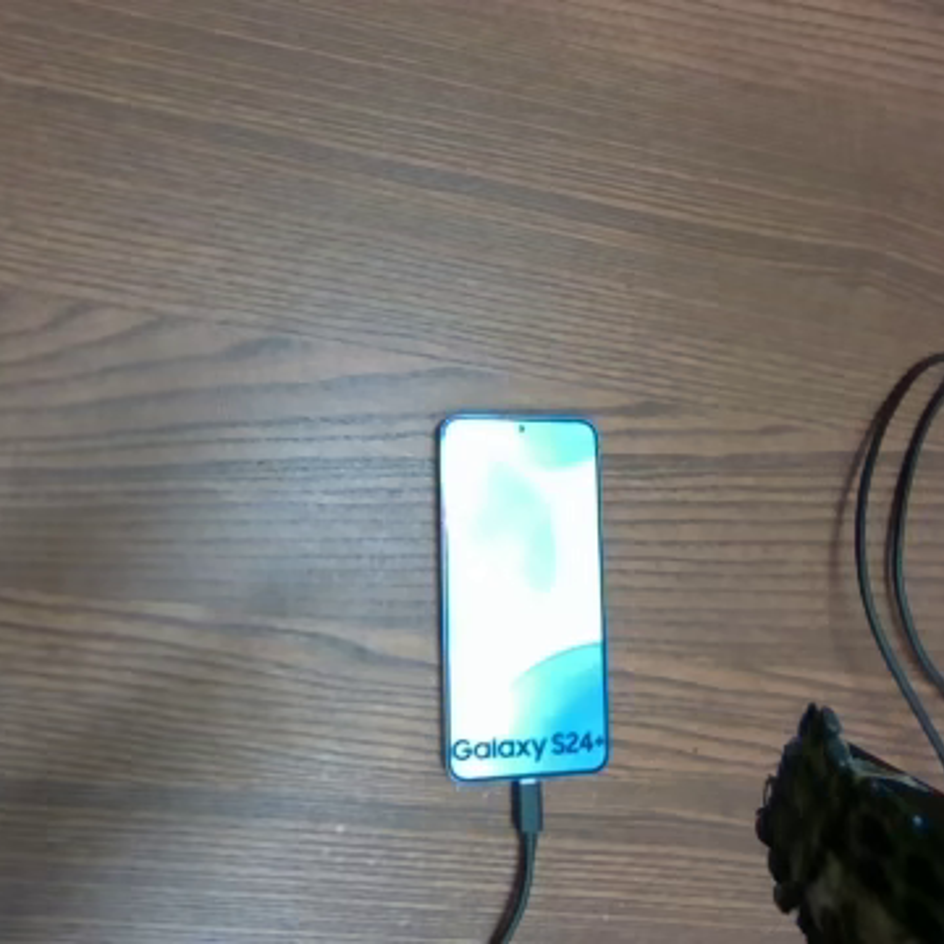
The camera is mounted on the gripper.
Operator: How far is the phone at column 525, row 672 from me, looking through this camera (millimeters)?
Robot: 371
Operator: Is the phone on the gripper's right or left side?
Robot: right
